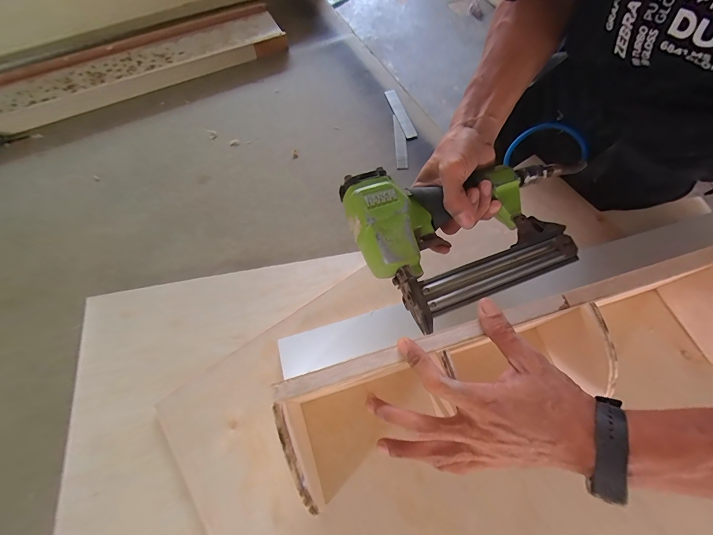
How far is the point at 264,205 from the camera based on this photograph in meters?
0.479

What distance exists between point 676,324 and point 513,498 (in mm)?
297

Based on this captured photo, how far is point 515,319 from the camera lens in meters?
0.299

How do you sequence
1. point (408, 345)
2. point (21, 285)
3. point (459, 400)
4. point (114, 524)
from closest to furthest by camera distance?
point (459, 400) → point (408, 345) → point (114, 524) → point (21, 285)

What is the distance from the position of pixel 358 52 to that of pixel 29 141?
1.921 ft

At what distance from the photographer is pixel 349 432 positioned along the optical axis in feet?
1.105

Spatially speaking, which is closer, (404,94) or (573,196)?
(573,196)

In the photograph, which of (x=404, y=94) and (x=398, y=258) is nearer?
(x=398, y=258)

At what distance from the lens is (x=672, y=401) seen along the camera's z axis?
0.436 m

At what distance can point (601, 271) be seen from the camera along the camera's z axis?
0.405m

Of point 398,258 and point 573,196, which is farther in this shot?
point 573,196

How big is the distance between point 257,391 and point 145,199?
33.6cm

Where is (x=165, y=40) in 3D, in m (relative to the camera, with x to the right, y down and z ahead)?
(-0.348, -0.412, 0.574)

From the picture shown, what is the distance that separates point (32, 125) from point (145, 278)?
1.217 ft

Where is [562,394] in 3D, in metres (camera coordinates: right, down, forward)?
(0.158, 0.098, 0.242)

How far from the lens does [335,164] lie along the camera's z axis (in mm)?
517

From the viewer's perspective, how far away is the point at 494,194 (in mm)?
349

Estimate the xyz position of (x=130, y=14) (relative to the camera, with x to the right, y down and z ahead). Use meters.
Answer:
(-0.401, -0.450, 0.561)

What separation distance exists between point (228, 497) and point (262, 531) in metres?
0.046

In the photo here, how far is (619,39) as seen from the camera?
0.251 m

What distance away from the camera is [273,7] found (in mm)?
683

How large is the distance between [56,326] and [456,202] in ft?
1.616

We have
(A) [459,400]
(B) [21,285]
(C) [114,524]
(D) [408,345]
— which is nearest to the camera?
(A) [459,400]
